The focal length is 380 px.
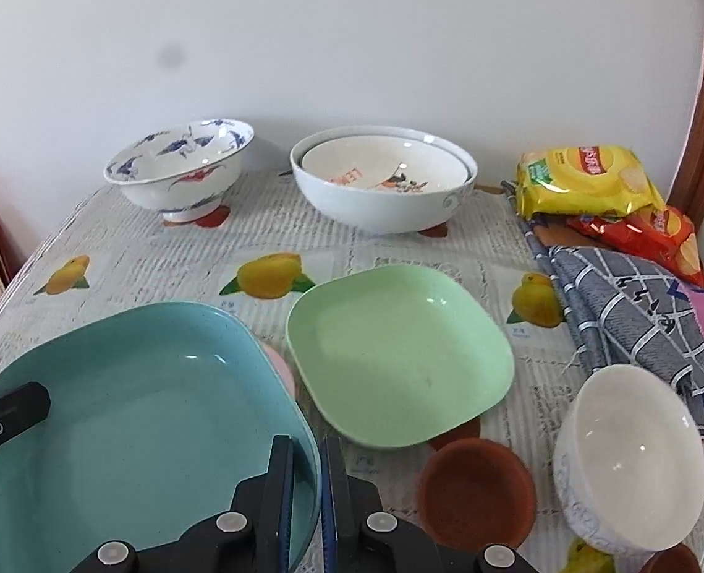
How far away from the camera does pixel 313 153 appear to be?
1.383 feet

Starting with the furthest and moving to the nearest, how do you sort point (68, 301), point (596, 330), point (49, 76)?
point (49, 76) → point (68, 301) → point (596, 330)

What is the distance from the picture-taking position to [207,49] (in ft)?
1.336

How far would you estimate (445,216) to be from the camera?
0.357m

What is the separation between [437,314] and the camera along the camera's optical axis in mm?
307

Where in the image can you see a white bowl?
[633,462]

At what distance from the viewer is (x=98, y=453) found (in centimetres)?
12.8

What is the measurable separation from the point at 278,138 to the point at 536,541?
0.521 meters

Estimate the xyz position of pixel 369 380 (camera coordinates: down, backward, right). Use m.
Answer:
(0.065, -0.259, 0.013)

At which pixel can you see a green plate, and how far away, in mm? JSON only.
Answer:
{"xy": [398, 351], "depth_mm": 279}

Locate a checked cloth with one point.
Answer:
(651, 314)

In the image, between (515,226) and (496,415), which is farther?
(515,226)

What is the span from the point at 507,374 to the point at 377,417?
0.301 feet

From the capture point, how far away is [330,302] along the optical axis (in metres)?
0.293

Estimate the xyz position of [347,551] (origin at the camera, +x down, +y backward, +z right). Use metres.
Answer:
(0.053, -0.064, 0.000)

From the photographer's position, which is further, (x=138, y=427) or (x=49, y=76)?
(x=49, y=76)

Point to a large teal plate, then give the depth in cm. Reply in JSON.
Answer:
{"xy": [138, 425], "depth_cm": 13.9}

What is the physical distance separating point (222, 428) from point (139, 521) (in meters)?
0.052

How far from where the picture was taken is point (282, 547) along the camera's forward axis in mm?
65

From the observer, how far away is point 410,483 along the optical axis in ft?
0.674

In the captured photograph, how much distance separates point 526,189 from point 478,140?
12.6cm
